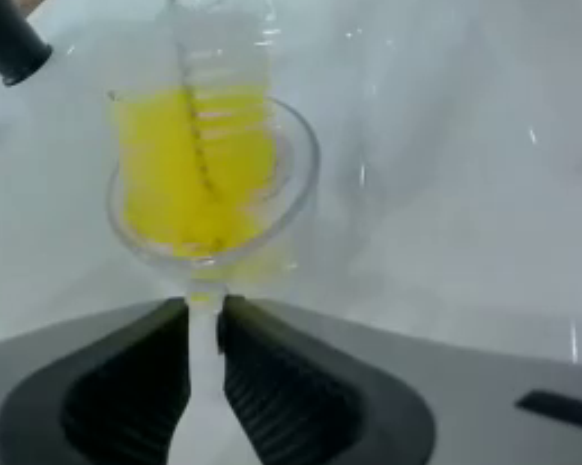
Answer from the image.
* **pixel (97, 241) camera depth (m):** 0.11
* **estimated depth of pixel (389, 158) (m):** 0.11
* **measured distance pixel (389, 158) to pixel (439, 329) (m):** 0.05
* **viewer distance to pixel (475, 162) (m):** 0.10
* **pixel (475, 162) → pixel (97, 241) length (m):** 0.13
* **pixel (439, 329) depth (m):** 0.09
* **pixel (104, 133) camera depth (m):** 0.14
